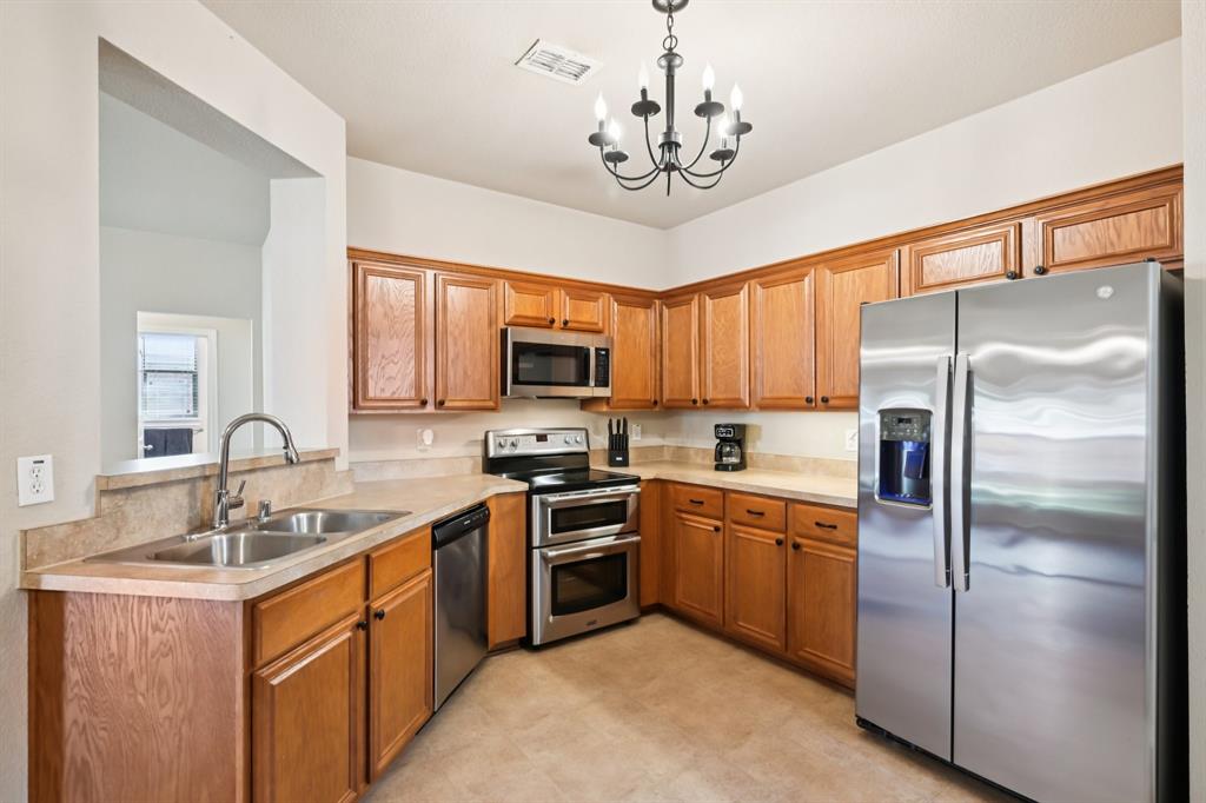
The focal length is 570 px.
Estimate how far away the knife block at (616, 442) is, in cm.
404.5
